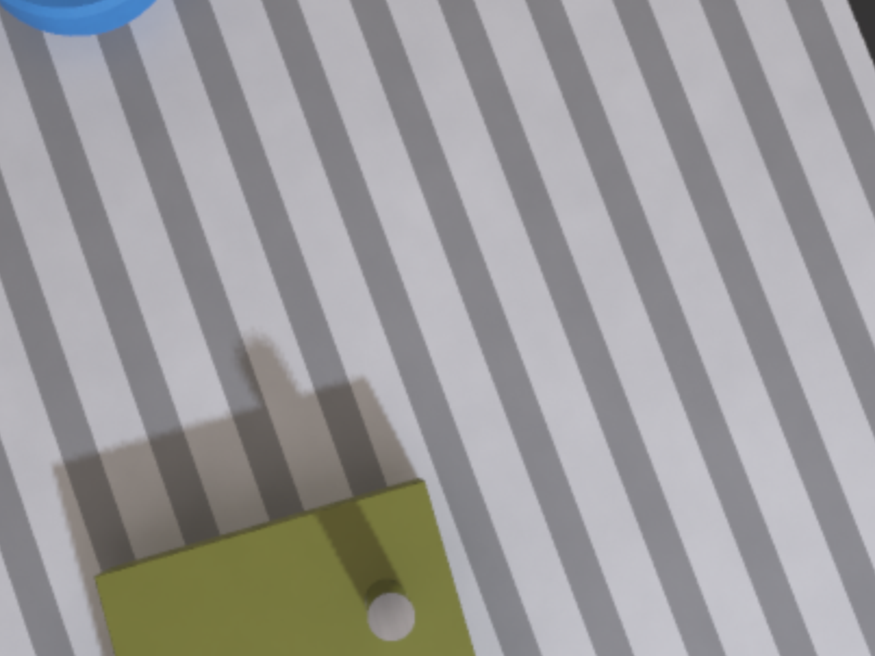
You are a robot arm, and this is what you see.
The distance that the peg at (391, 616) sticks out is 0.04m.
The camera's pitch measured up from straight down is 9°.
